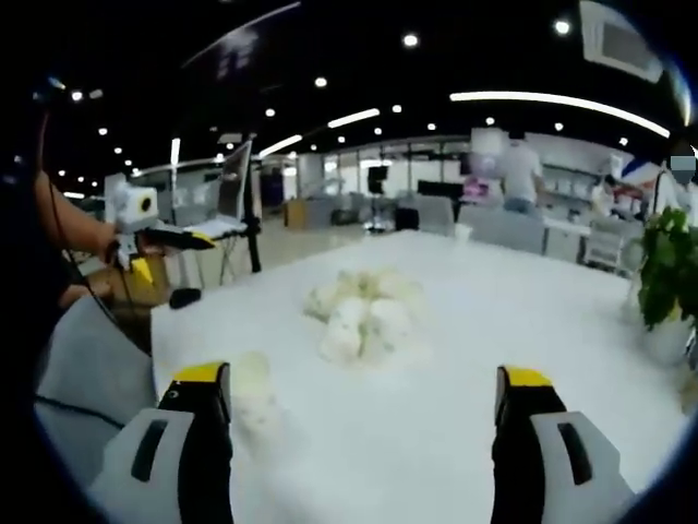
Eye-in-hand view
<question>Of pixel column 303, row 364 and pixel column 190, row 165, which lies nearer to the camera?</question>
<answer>pixel column 303, row 364</answer>
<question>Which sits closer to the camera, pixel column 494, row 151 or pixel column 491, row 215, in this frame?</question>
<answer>pixel column 491, row 215</answer>
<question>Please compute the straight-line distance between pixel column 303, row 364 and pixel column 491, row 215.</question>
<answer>1.04 metres</answer>
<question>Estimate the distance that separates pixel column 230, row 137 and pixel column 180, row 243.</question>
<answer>5.66 metres</answer>
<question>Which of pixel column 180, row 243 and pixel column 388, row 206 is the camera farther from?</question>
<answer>pixel column 388, row 206</answer>
